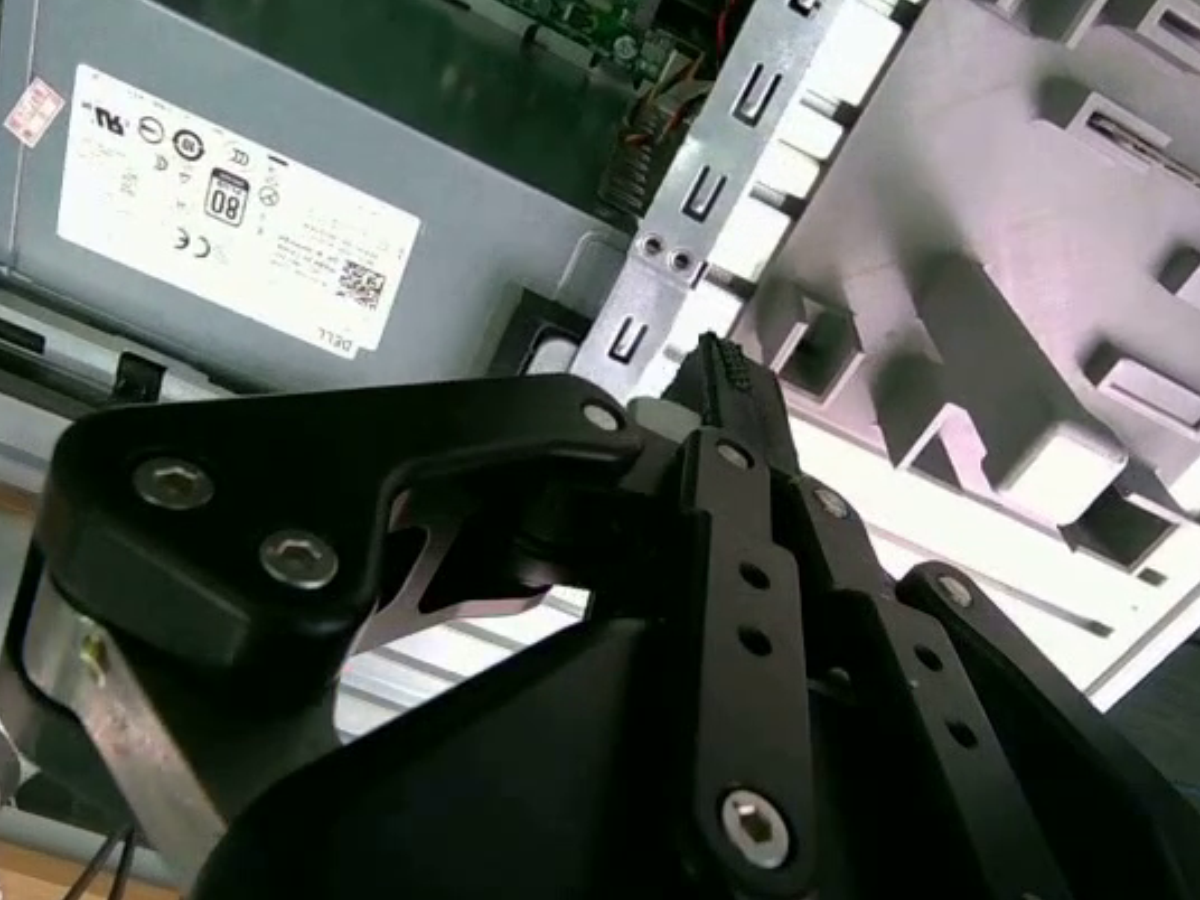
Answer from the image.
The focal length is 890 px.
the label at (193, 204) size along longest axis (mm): 77
